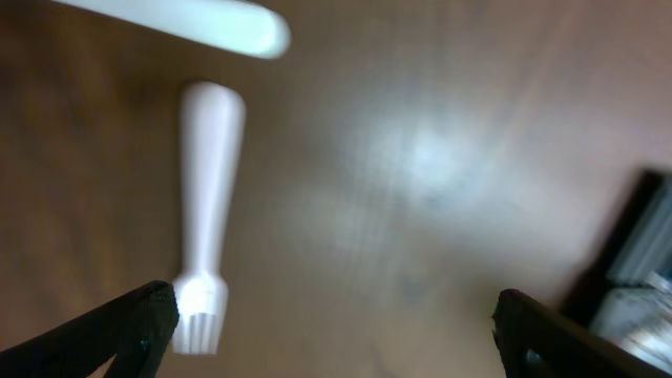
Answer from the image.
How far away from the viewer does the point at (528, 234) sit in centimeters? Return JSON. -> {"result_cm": 28}
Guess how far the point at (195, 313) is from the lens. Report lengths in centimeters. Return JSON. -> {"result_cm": 21}
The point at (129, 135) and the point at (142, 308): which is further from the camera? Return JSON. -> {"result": "point at (129, 135)"}
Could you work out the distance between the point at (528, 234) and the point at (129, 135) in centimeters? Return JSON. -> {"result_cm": 29}
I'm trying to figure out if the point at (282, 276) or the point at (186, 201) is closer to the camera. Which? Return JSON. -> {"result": "point at (186, 201)"}
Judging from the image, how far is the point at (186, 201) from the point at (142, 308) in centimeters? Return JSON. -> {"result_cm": 11}
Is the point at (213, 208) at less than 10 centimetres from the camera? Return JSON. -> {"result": false}
